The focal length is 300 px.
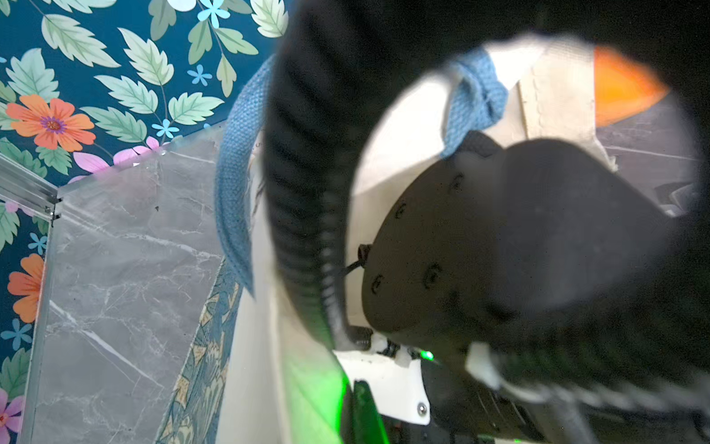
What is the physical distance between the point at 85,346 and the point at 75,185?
255 mm

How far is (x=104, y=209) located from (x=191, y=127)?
166mm

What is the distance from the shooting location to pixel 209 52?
1.310ft

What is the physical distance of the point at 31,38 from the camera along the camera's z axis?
33.0 centimetres

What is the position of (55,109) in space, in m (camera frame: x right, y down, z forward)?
(-0.395, -0.140, 0.390)

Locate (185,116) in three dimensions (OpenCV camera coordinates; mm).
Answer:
(-256, -149, 452)

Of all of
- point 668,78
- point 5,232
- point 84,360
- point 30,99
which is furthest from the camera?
point 5,232

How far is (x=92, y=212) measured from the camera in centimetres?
42.9

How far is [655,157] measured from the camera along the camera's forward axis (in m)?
0.340

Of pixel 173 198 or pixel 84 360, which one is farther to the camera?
pixel 173 198

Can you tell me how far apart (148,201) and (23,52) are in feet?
0.643

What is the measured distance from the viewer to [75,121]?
40.8 cm

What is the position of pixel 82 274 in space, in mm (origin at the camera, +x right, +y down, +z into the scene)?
(-355, 64, 385)

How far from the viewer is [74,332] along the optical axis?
0.350 m

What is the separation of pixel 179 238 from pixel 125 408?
180 mm

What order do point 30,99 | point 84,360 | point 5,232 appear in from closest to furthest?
point 84,360 < point 30,99 < point 5,232

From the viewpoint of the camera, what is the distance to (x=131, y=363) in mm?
323

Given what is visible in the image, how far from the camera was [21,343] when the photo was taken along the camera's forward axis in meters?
0.379

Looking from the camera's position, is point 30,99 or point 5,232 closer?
point 30,99

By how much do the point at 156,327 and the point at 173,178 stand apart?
19.9cm

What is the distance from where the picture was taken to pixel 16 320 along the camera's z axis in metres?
0.387

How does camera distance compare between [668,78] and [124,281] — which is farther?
[124,281]

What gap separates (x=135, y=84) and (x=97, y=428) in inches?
15.14
